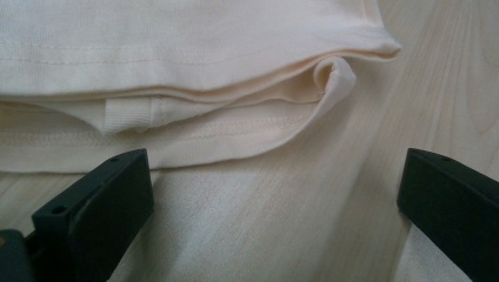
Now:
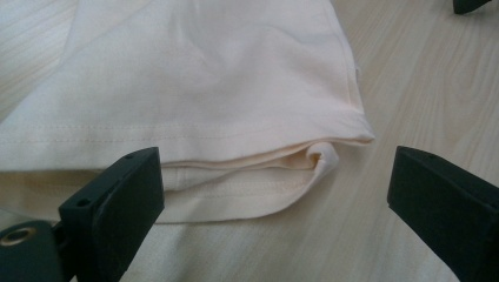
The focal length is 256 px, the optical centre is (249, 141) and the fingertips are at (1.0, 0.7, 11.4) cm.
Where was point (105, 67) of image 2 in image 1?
out of view
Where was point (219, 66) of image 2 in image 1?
out of view
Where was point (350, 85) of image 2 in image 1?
out of view
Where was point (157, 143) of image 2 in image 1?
[122, 67]
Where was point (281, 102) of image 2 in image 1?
[280, 22]
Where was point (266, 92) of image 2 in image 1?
[261, 12]
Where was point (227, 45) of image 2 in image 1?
out of view
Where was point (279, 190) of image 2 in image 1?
[282, 126]
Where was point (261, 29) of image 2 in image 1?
out of view
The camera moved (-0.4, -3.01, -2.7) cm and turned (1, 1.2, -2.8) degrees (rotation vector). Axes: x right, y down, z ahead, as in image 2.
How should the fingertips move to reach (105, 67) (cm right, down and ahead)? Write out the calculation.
In image 1: out of view, so can't triangulate
Depth by eye ≈ 12.6 cm
Right of the camera = (x - centre x) × depth / focal length = (105 - 249) × 12.6 / 256 = -7.1 cm
Down from the camera = (y - centre y) × depth / focal length = (67 - 141) × 12.6 / 256 = -3.6 cm
From the fingertips = (right, down, depth) - fingertips = (-7.1, -3.6, 12.6) - (1.0, 0.7, 11.4) = (-8.1, -4.3, 1.2) cm
Would the fingertips close on that exact spot? no
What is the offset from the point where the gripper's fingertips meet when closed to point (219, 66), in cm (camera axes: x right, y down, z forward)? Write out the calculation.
In image 1: out of view, so can't triangulate
Depth by eye ≈ 14.4 cm
Right of the camera = (x - centre x) × depth / focal length = (219 - 249) × 14.4 / 256 = -1.7 cm
Down from the camera = (y - centre y) × depth / focal length = (66 - 141) × 14.4 / 256 = -4.2 cm
From the fingertips = (right, down, depth) - fingertips = (-1.7, -4.2, 14.4) - (1.0, 0.7, 11.4) = (-2.7, -4.9, 3.0) cm
Would the fingertips close on that exact spot? no
